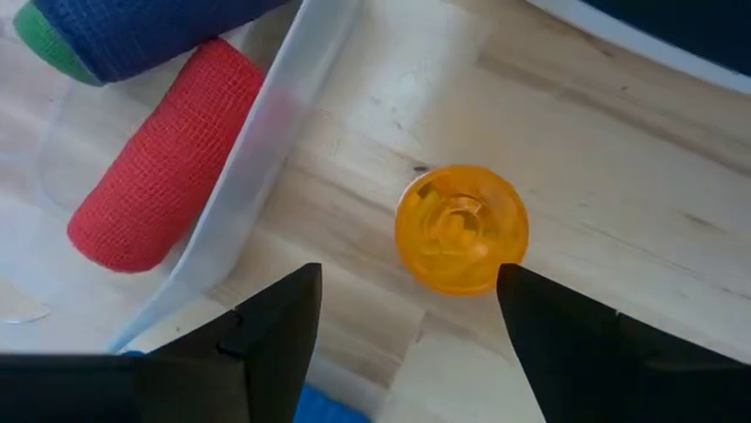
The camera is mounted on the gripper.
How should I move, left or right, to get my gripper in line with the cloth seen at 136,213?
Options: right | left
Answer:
left
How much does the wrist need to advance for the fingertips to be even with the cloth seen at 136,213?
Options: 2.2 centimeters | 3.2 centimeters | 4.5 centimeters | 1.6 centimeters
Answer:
4.5 centimeters
